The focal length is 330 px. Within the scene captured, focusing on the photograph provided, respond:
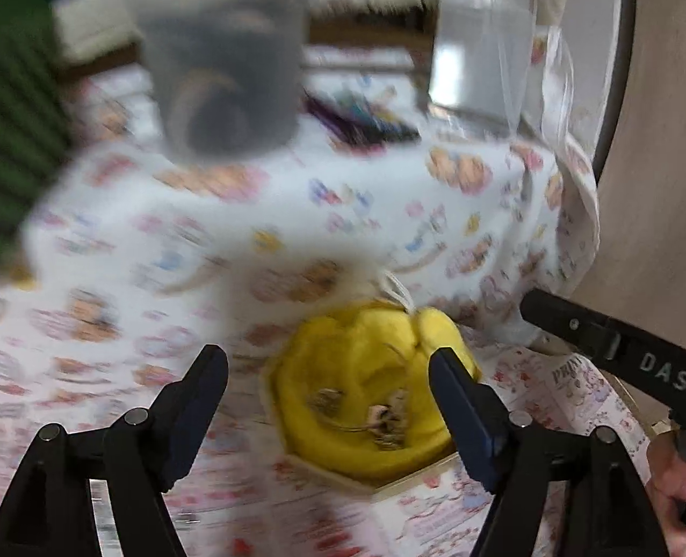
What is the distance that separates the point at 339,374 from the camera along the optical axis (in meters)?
0.20

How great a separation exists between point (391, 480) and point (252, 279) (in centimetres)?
12.9

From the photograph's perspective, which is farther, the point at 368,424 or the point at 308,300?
the point at 308,300

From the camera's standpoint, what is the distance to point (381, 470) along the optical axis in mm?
145

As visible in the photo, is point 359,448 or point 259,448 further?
point 259,448

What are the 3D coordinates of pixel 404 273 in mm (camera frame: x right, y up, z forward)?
(38, 3, 202)

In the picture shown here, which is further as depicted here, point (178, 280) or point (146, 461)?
point (178, 280)

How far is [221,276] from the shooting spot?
16.2 cm

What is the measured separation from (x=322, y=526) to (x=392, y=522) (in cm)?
4.0

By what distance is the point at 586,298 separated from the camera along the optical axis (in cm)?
26.9

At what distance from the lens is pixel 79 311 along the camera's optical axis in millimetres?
132

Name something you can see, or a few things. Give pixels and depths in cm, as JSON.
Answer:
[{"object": "cartoon-bear printed cloth", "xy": [231, 249], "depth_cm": 15.2}]

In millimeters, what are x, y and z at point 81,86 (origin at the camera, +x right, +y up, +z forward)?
(-176, 130, 142)

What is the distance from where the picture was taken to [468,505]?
15.3cm

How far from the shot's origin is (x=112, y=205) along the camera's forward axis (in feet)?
0.38

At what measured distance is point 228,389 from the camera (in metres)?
0.21

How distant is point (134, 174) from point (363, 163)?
0.369ft

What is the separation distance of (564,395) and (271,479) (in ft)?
0.79
